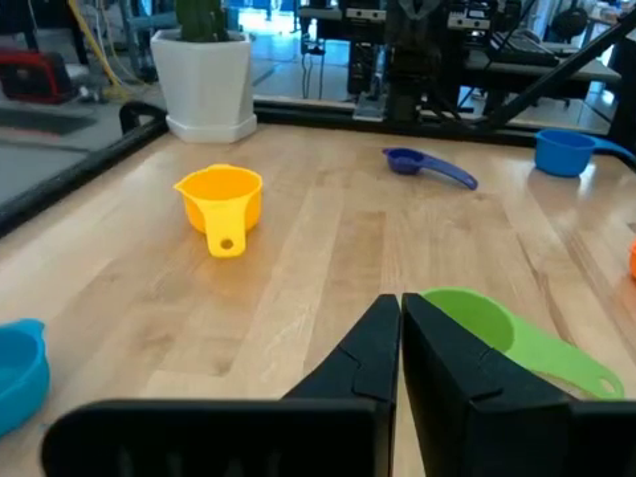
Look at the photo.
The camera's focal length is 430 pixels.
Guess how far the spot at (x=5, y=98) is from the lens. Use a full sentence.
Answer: The spot at (x=5, y=98) appears at a camera distance of 360.1 cm.
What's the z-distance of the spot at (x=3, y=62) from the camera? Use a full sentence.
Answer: The spot at (x=3, y=62) is at a depth of 338.9 cm.
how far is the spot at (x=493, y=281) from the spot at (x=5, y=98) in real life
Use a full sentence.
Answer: The spot at (x=5, y=98) and the spot at (x=493, y=281) are 429.1 cm apart.
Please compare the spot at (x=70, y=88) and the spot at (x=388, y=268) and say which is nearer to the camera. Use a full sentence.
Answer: In this photo, of the spot at (x=70, y=88) and the spot at (x=388, y=268), the one closer to the camera is the spot at (x=388, y=268).
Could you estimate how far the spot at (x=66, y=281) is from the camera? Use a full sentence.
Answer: The spot at (x=66, y=281) is at a depth of 37.3 cm.
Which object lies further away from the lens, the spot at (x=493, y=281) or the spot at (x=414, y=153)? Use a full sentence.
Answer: For the spot at (x=493, y=281) versus the spot at (x=414, y=153), the deeper object is the spot at (x=414, y=153).
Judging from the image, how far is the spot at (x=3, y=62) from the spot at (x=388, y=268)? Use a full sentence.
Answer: Measured in 3D, the distance from the spot at (x=3, y=62) to the spot at (x=388, y=268) is 404.3 cm.
